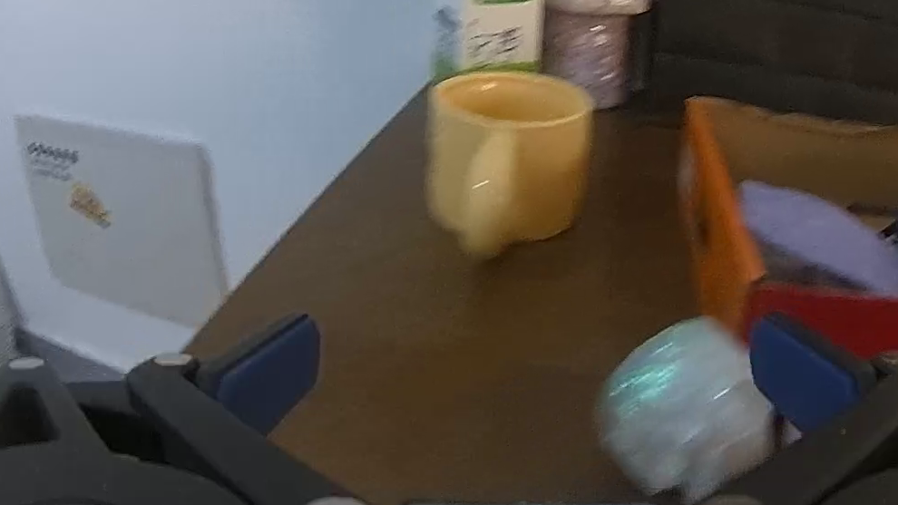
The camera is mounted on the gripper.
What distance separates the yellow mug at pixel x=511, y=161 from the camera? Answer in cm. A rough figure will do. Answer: The camera is 36 centimeters from the yellow mug at pixel x=511, y=161.
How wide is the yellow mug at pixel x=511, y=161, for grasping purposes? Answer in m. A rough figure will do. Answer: Somewhere near 0.10 meters.
